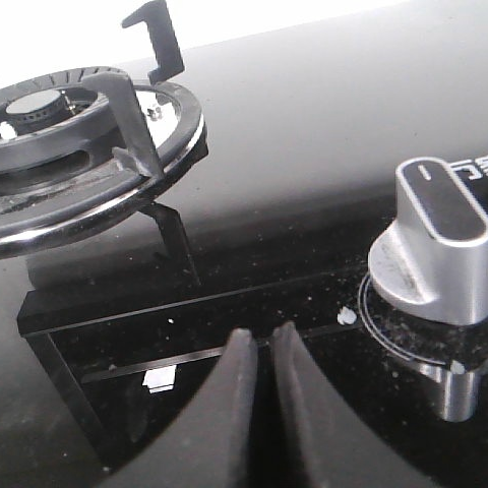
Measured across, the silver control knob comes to 38 millimeters.
